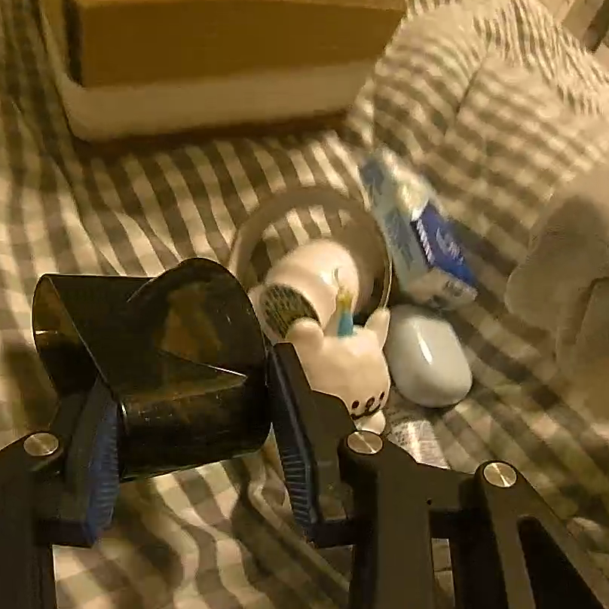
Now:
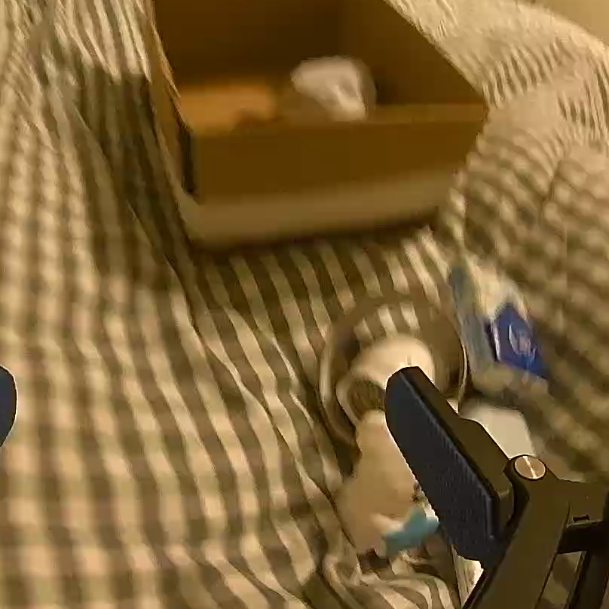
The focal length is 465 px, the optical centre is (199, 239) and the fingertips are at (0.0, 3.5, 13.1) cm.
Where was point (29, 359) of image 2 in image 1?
out of view
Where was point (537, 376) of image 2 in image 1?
[466, 283]
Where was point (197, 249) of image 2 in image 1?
[84, 146]
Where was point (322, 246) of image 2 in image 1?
[221, 143]
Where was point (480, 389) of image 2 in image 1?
[408, 295]
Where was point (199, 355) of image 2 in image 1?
[90, 259]
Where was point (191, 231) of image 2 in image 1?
[77, 126]
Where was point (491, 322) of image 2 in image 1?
[416, 222]
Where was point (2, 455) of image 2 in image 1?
out of view
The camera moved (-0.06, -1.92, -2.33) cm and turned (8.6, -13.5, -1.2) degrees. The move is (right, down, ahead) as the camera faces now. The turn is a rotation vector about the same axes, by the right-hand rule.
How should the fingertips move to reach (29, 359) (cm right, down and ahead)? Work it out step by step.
Match in image 1: out of view, so can't triangulate
Estimated depth ≈ 18.0 cm
Right of the camera ≈ -7.1 cm
Down from the camera ≈ 5.0 cm
Offset = (right, down, depth) - fingertips = (-7.1, 5.0, 18.0) - (0.0, 3.5, 13.1) = (-7.1, 1.5, 4.9) cm
Between the fingers? no
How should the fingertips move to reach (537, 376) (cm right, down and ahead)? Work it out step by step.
Match in image 1: (466, 283)
Lens distortion: too large to triangulate
Estimated depth ≈ 18.2 cm
Right of the camera ≈ 17.2 cm
Down from the camera ≈ 7.0 cm
Offset = (right, down, depth) - fingertips = (17.2, 7.0, 18.2) - (0.0, 3.5, 13.1) = (17.2, 3.5, 5.1) cm
Between the fingers? no
